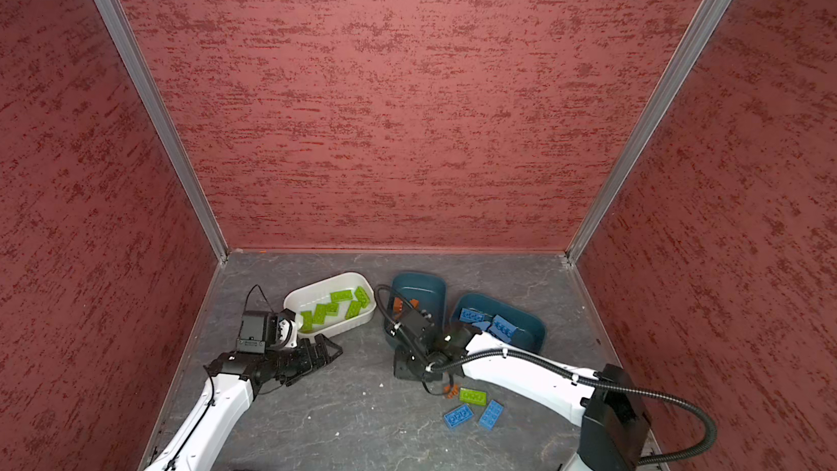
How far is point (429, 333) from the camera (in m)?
0.650
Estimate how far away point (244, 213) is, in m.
1.167
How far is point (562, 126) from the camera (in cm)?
94.8
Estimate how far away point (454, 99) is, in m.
0.887
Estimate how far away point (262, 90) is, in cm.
87.4
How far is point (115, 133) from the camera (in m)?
0.782
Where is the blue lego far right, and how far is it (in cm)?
(492, 413), 87.5 cm
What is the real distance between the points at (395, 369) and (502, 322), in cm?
42.5
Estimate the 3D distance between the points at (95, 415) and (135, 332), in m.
0.189
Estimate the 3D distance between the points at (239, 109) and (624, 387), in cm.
97.9
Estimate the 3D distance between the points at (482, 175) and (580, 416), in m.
0.758
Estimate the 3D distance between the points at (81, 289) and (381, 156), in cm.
73.8
